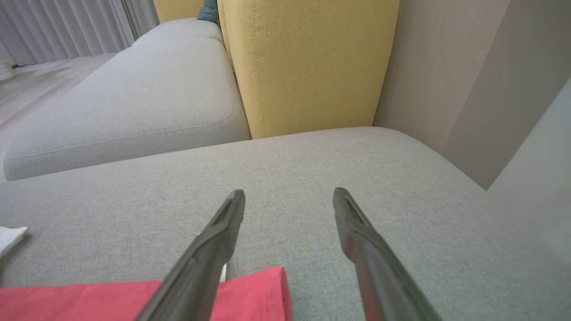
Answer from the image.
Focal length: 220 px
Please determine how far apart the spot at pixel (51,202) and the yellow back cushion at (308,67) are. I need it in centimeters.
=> 45 cm
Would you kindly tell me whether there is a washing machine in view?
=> No, there isn't.
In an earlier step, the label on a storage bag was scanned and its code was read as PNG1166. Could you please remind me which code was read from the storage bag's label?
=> PNG1166
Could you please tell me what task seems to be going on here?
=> The gripper seems to be reaching towards a red fabric item on a grey sofa, perhaps to pick it up.
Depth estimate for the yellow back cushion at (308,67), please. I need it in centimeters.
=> 42 cm
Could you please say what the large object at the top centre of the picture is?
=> A yellow sofa back cushion
